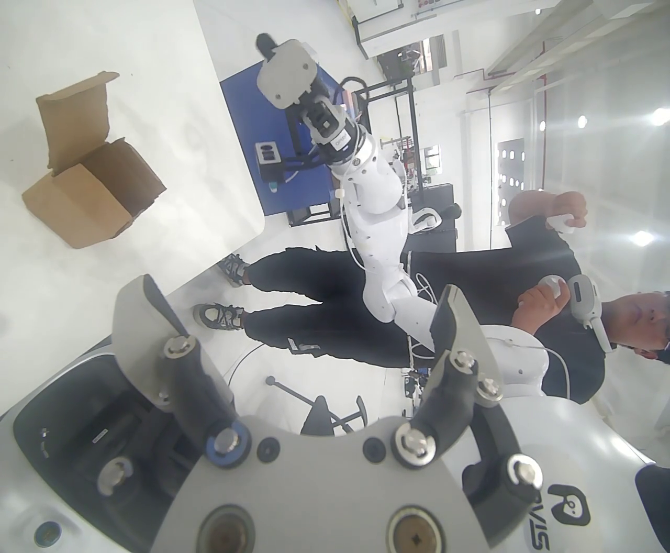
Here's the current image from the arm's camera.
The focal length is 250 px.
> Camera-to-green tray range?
The camera can't see the green tray from here.
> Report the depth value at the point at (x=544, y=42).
I'd say 455 cm.
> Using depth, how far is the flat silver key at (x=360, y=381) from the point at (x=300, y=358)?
I can't see the flat silver key here.
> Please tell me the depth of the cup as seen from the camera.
I can't see the cup here.
